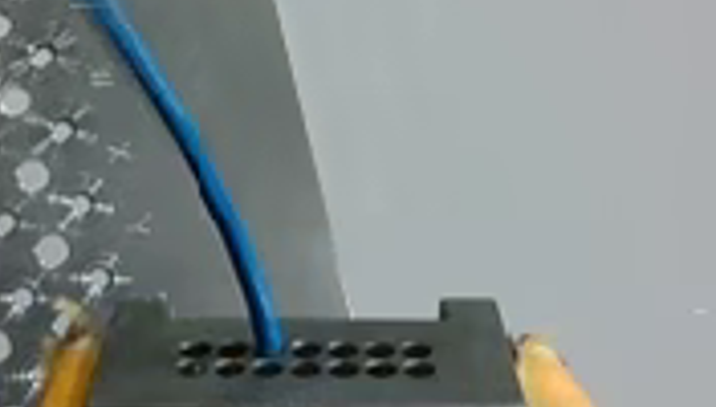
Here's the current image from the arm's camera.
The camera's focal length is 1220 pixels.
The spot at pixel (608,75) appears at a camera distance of 14.3 inches.
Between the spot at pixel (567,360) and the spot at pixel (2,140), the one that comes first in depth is the spot at pixel (2,140).
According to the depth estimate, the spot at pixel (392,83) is 13.6 inches from the camera.
